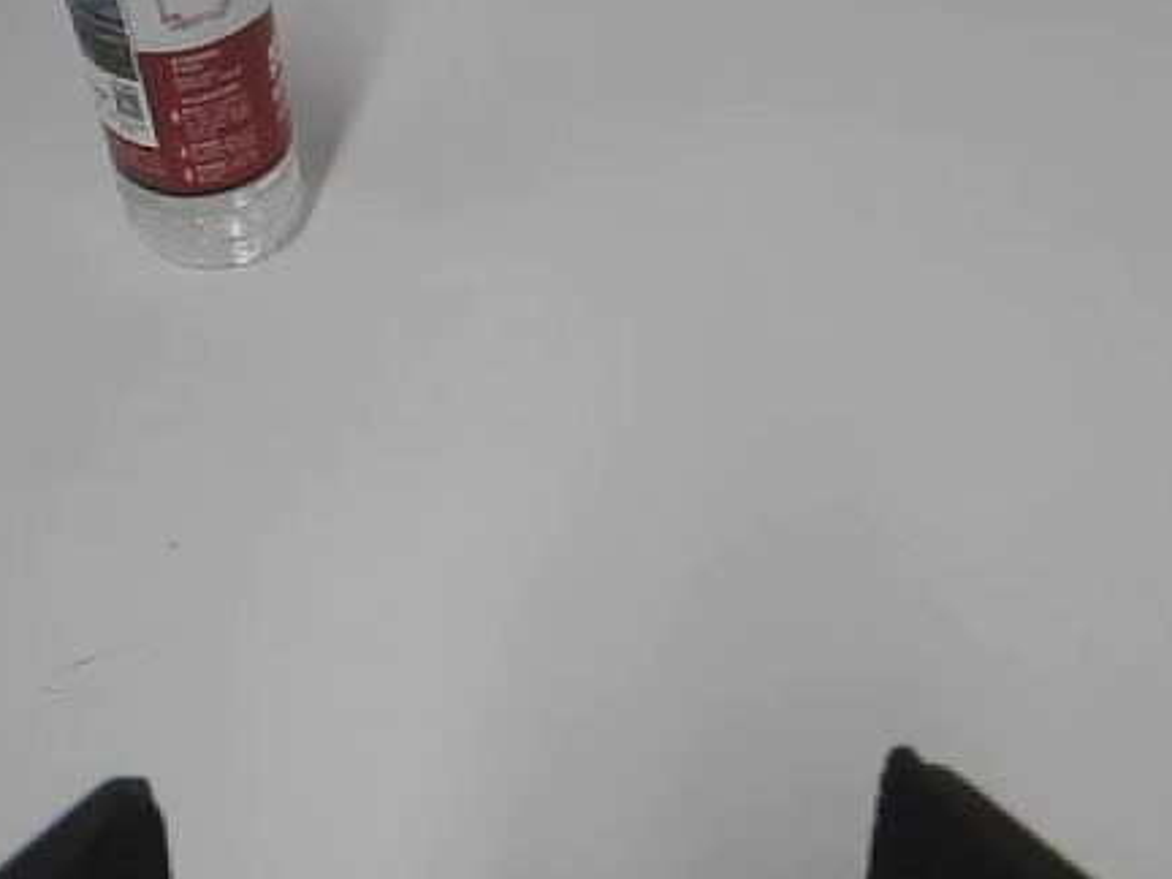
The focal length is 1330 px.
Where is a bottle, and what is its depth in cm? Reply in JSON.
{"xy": [183, 50], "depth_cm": 40.4}
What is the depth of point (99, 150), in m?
0.510
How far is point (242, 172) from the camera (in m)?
0.446
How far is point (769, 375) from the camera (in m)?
0.449
